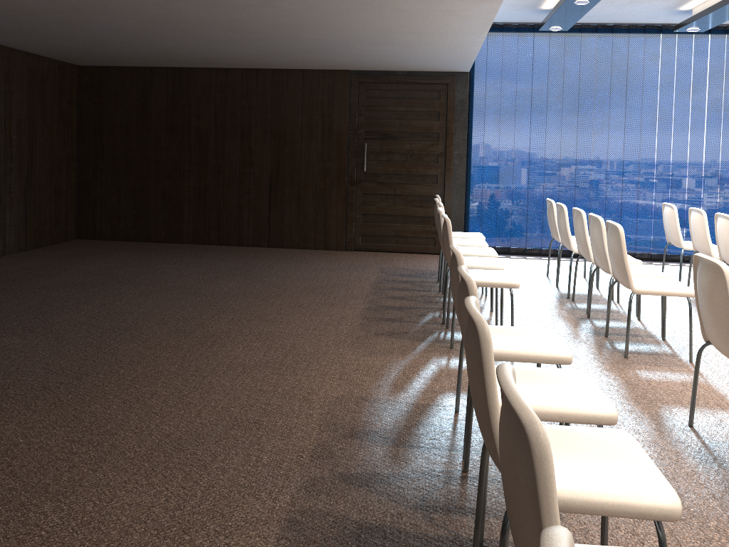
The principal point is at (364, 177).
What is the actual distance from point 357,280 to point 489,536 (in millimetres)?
4382

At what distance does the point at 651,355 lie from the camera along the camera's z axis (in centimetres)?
429

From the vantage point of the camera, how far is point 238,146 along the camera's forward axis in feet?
28.2

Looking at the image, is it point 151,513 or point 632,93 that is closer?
point 151,513

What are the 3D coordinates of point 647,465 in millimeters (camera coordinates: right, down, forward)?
(799, 814, 1761)

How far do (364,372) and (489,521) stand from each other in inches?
62.0

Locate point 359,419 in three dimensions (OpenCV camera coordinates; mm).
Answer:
(-23, 1204, 3105)

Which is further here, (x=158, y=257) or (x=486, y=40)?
(x=486, y=40)

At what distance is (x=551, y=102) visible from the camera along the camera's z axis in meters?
8.39

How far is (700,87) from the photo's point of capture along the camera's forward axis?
821 centimetres

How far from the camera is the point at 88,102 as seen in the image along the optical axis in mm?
8809

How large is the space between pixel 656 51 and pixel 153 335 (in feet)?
23.5

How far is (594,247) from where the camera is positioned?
16.3 feet

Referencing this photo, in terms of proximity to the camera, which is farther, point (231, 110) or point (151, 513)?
point (231, 110)

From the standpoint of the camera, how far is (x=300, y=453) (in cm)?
273

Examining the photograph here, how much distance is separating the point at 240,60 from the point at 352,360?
4950mm

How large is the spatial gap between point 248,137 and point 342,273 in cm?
267

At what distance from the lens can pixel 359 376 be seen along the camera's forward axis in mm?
3705

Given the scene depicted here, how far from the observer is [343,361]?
3.97 meters

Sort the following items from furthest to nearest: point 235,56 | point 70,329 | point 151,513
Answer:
point 235,56
point 70,329
point 151,513

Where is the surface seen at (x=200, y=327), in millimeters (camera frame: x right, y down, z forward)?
(-1219, 1115, 4636)

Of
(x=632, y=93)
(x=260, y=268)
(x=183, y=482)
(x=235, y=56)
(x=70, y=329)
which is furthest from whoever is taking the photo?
(x=632, y=93)

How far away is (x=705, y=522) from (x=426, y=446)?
1114mm
